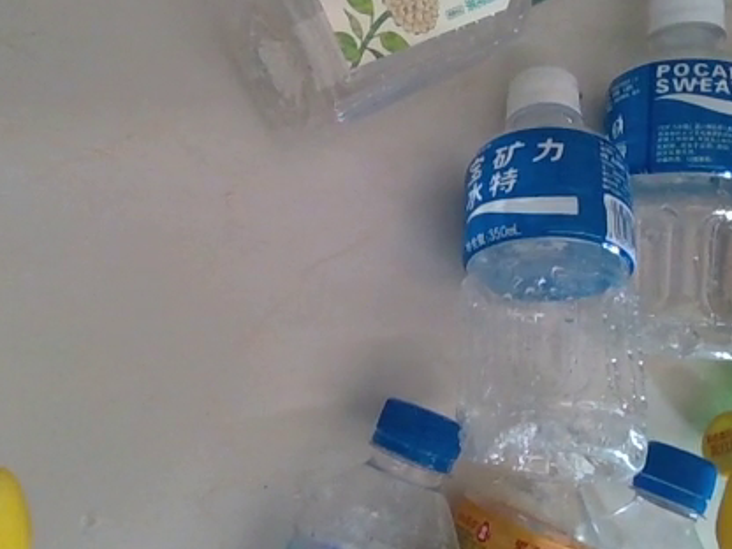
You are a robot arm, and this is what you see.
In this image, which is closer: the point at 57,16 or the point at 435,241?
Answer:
point at 57,16
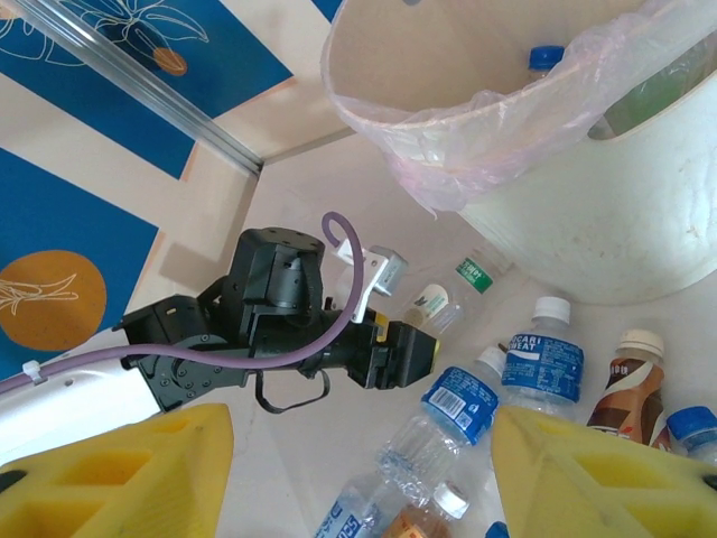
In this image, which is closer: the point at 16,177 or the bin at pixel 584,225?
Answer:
bin at pixel 584,225
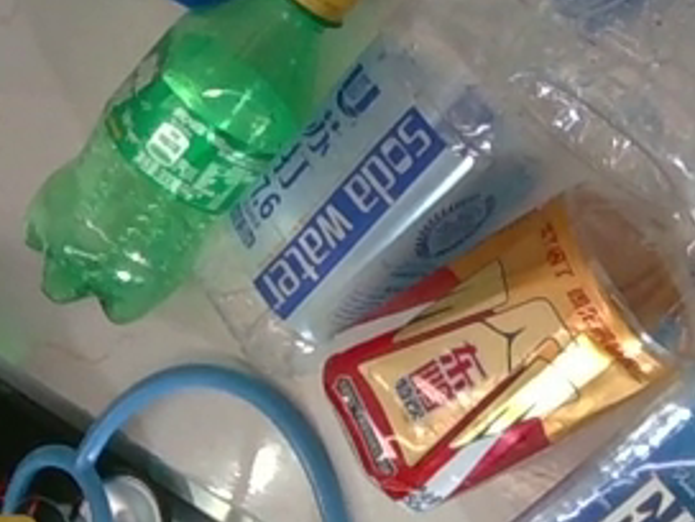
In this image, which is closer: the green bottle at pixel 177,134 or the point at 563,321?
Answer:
point at 563,321
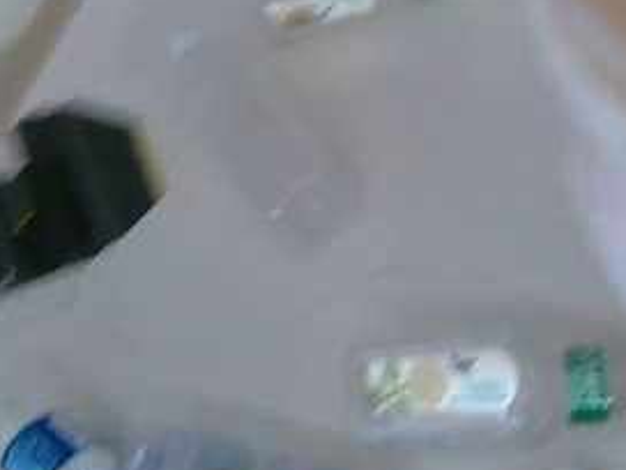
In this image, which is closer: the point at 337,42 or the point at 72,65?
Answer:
point at 337,42
